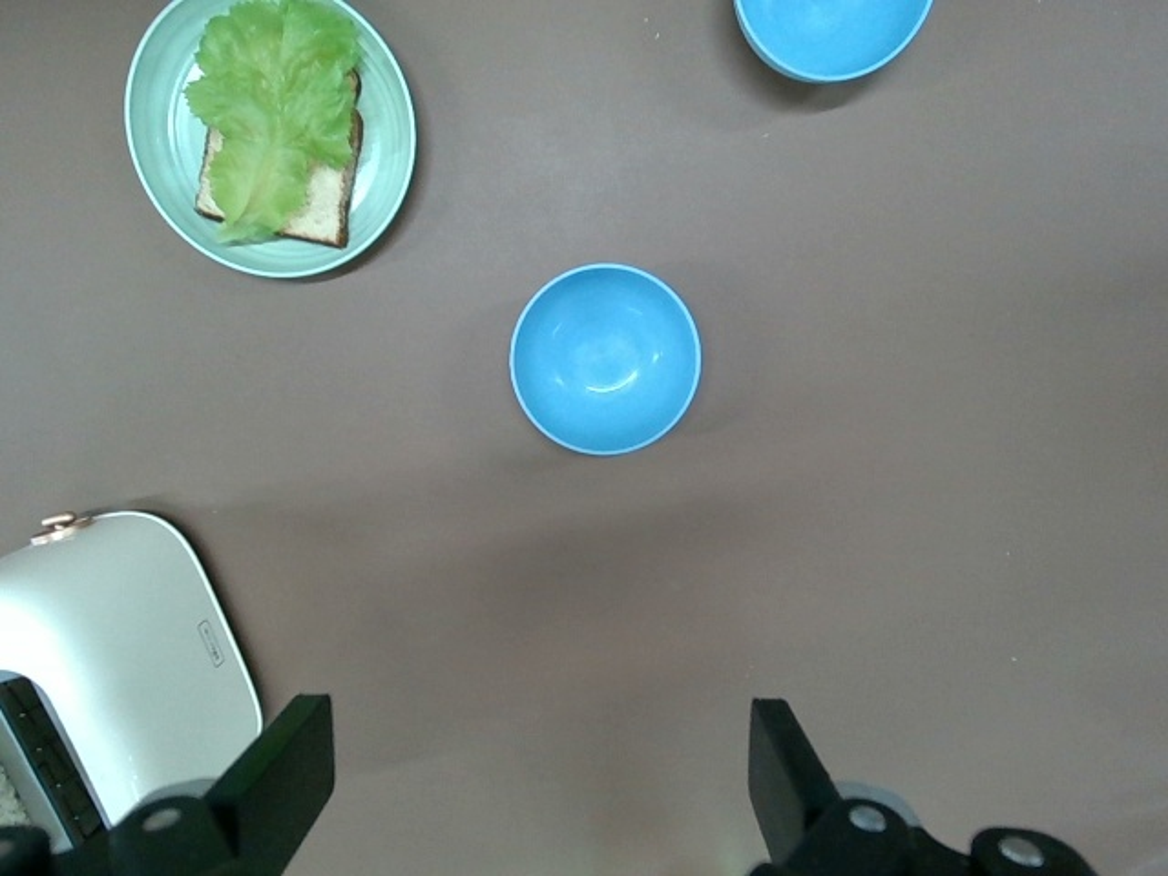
The blue bowl at (606, 347) is fixed in place; which horizontal direction should the green bowl at (165, 135) be shifted to reach it?
(A) right (B) left
-> A
is the blue bowl at (606, 347) more than 9.2cm across
(A) No (B) Yes
-> B
In the displayed image, does the blue bowl at (606, 347) lie down or up relative to the green bowl at (165, 135)?
(A) up (B) down
-> B
